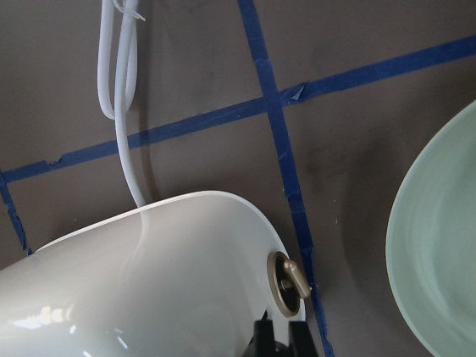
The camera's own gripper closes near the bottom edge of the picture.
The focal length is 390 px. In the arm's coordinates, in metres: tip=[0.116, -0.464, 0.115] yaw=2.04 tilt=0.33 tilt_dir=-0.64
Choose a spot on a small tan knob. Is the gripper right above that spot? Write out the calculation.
Small tan knob: pixel (285, 284)
Spot straight below the gripper: (318, 250)
Error right in the picture ≈ -0.013 m
Error up in the picture ≈ -0.005 m
Picture right, in the arm's axes = (cos(yaw), sin(yaw)) = (cos(2.04), sin(2.04)) = (-0.452, 0.892)
Picture up, in the arm's axes = (-sin(yaw), cos(yaw)) = (-0.892, -0.452)
Move = error right × picture right + error up × picture up = -0.013 × (-0.452, 0.892) + (-0.005) × (-0.892, -0.452) = (0.010, -0.009) m
Target = tip + move = (0.116, -0.464) + (0.010, -0.009) = (0.126, -0.473) m
Length of the move = √(0.010² + (-0.009)²) = 0.013 m
Lined up (within 0.02 m)? 0.013 < 0.02, so yes
